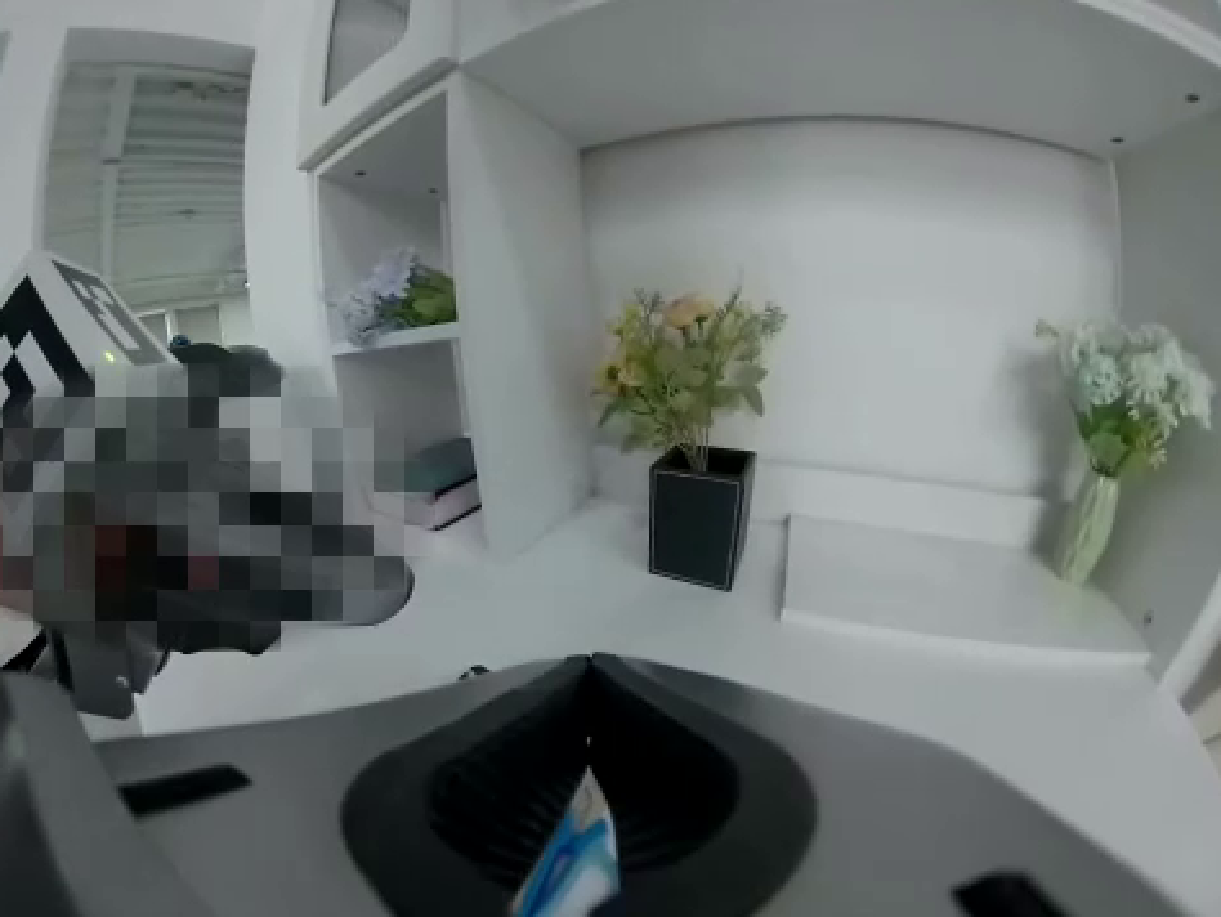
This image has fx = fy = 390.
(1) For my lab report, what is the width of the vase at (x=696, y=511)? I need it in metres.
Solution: Around 0.091 m
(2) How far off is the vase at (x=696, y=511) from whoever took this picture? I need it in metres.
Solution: Around 0.348 m
